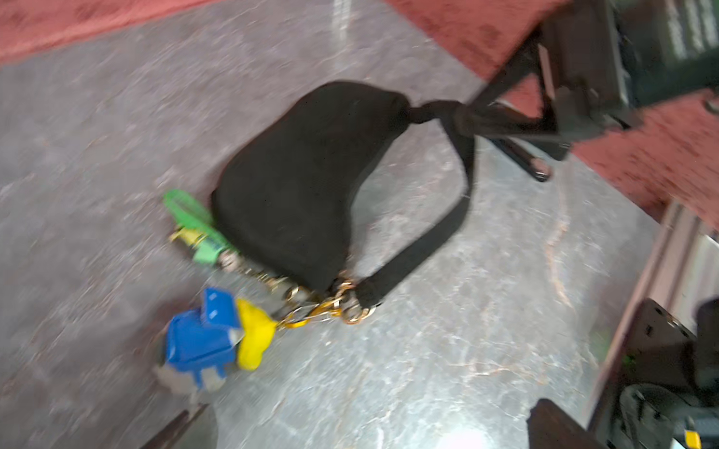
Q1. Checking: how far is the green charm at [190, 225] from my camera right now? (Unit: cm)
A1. Its depth is about 31.9cm.

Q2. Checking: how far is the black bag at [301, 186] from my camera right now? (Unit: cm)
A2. Its depth is about 34.3cm.

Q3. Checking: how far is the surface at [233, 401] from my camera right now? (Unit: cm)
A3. Its depth is about 27.5cm.

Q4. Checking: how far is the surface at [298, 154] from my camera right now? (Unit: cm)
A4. Its depth is about 36.7cm.

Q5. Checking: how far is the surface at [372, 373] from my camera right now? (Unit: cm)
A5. Its depth is about 30.4cm.

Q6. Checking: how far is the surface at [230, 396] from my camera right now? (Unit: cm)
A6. Its depth is about 27.7cm.

